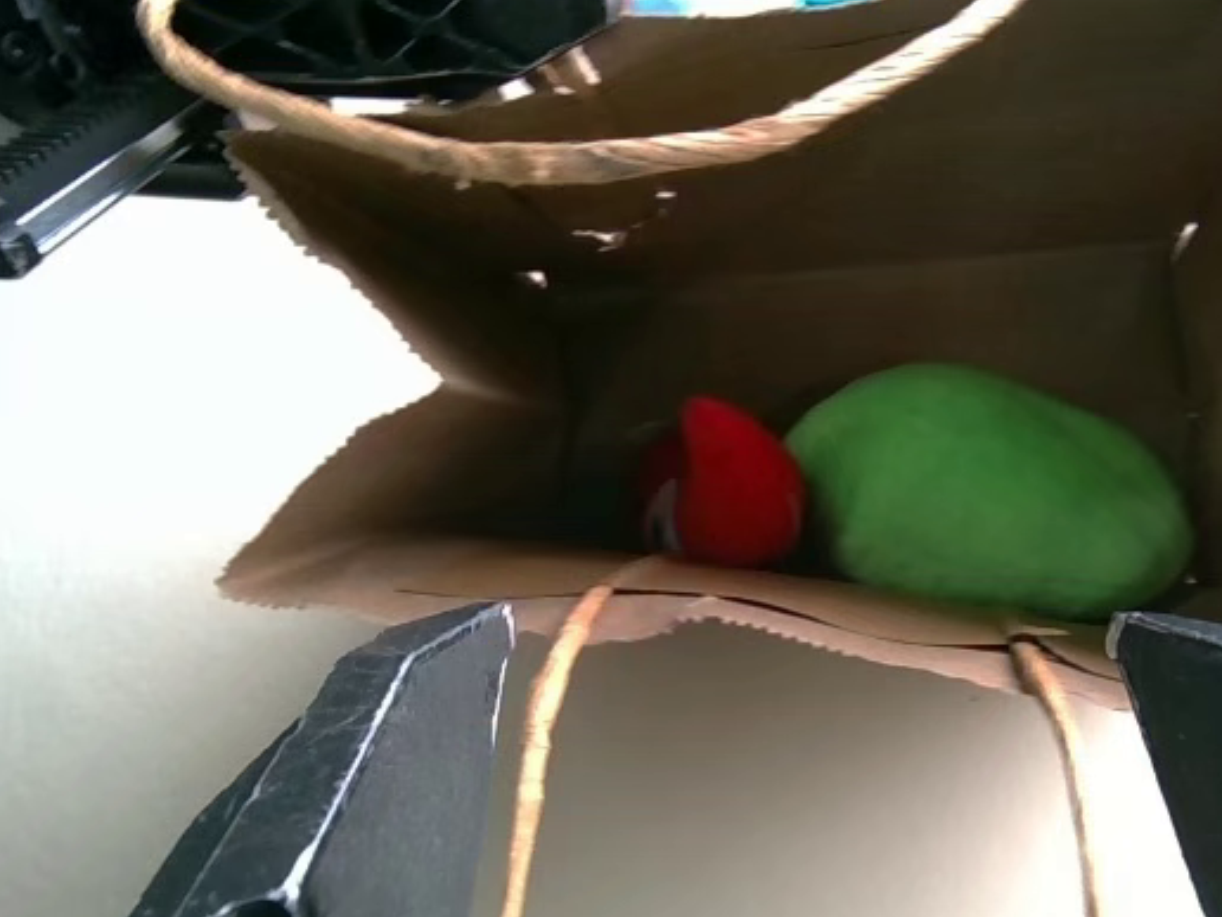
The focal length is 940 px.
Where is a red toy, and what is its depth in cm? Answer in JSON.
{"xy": [718, 484], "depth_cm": 21.3}
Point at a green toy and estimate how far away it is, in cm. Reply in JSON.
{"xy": [960, 484], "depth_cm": 21.3}
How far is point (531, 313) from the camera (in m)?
0.27
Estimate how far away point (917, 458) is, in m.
0.22
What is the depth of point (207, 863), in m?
0.06
